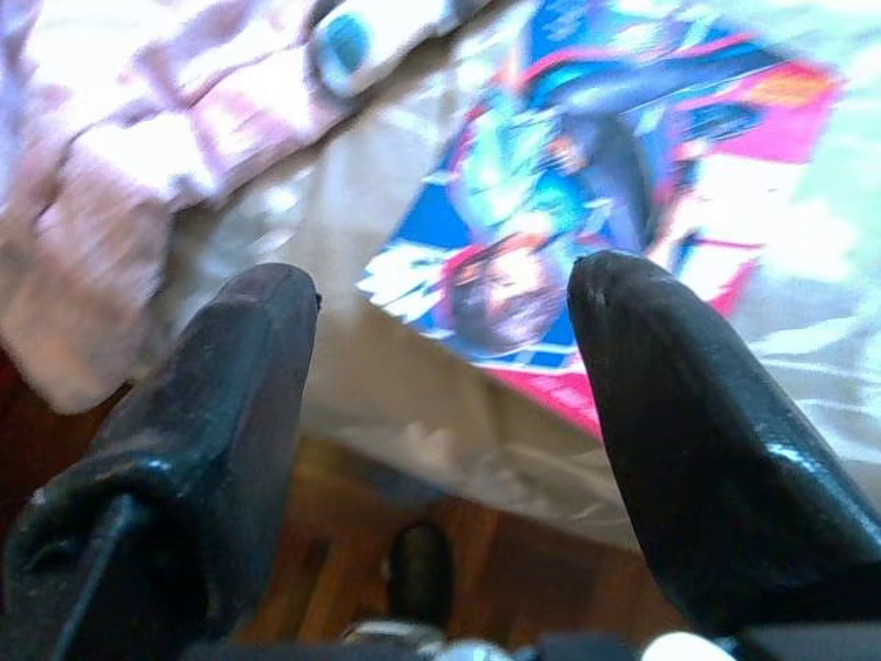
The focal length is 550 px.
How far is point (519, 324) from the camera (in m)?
0.238
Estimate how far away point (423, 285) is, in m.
0.241
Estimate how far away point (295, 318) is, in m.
0.082
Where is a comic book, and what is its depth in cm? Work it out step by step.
Pixel: (653, 137)
Edge pixels: (470, 109), (749, 275)
Size in pixels = sqrt((749 - 470)^2 + (275 - 109)^2) = 325 px
Real size ≈ 15.1 cm
Depth = focal length * real size / size in pixels = 550 * 15.1 / 325 = 25.6 cm
